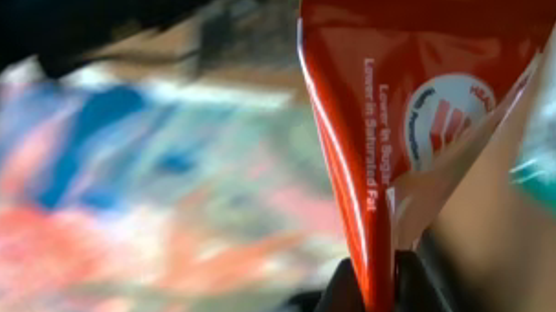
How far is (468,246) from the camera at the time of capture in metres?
0.561

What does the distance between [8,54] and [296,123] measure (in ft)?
2.417

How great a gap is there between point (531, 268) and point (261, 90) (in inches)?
25.28

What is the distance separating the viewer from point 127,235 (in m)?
1.150

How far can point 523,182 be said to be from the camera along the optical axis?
0.449 m

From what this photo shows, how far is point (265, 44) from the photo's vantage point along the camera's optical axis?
0.536 meters

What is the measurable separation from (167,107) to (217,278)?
37.2 cm

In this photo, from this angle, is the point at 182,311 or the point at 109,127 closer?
the point at 109,127

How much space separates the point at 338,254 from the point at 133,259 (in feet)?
1.266

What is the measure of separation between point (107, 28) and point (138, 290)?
3.048 feet

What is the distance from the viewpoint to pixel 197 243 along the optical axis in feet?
3.842

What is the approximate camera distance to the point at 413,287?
0.264 feet

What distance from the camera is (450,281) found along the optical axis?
574mm

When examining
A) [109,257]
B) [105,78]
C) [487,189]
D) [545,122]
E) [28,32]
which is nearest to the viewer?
[28,32]

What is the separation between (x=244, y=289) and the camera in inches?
48.54

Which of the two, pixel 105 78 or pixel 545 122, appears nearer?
pixel 545 122

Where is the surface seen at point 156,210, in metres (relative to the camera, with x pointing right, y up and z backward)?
(-0.210, -0.093, -1.127)

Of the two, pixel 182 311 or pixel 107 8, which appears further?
pixel 182 311

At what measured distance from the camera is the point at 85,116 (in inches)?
40.38

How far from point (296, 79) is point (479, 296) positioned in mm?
570

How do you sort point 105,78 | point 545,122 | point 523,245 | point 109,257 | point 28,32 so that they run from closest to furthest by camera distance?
1. point 28,32
2. point 545,122
3. point 523,245
4. point 105,78
5. point 109,257

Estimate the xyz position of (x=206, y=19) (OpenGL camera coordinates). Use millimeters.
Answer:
(-59, 116, -507)

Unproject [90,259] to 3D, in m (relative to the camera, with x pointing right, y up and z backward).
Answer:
(-0.330, -0.183, -1.168)
